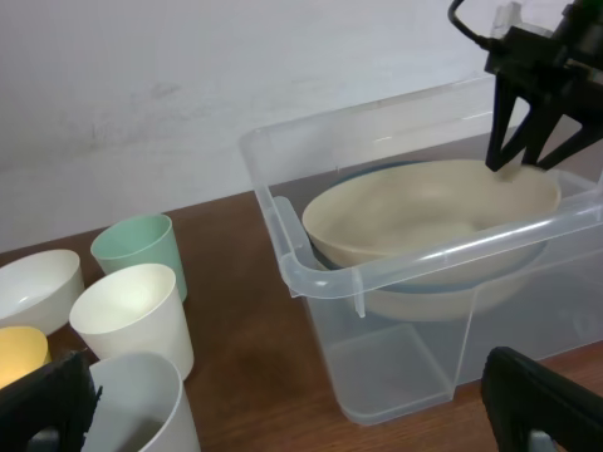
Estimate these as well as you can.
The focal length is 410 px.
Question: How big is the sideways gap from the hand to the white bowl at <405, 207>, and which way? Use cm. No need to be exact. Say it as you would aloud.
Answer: Right: twelve centimetres

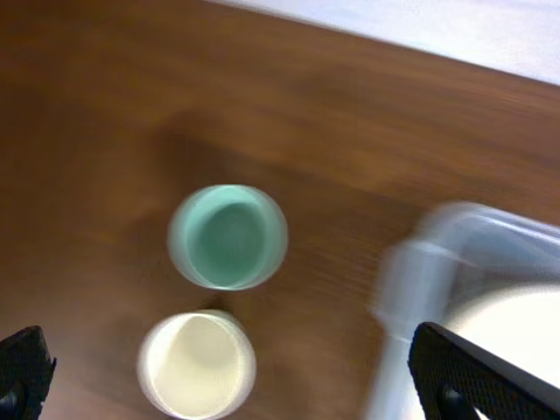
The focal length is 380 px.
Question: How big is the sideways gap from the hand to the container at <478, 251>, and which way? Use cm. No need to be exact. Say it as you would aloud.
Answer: Right: twenty-two centimetres

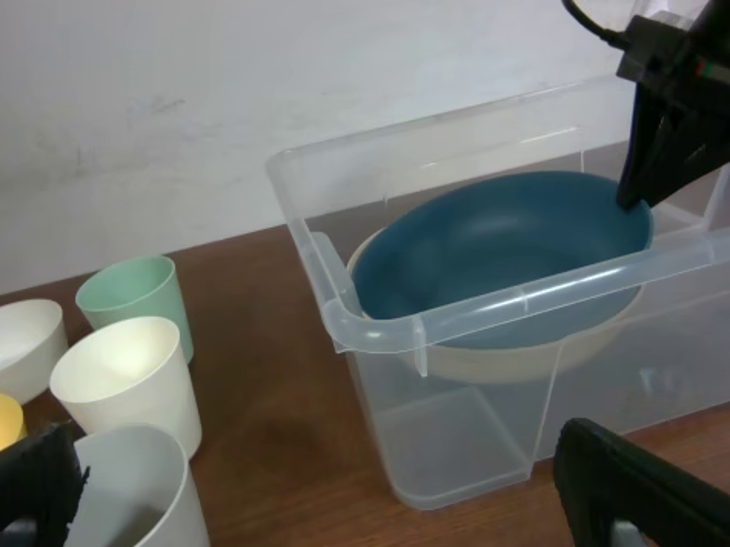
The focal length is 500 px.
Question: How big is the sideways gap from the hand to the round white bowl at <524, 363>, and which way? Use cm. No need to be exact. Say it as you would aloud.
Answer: Right: nine centimetres

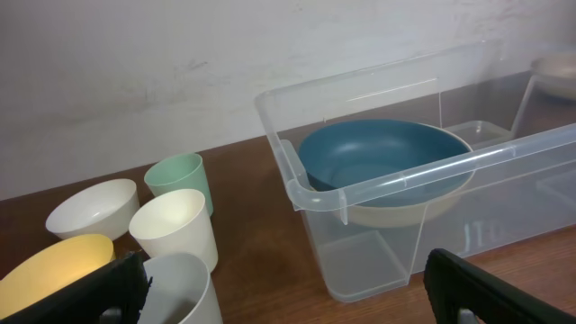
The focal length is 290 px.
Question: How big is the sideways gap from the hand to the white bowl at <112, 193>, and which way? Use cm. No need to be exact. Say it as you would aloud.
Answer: Left: twenty-seven centimetres

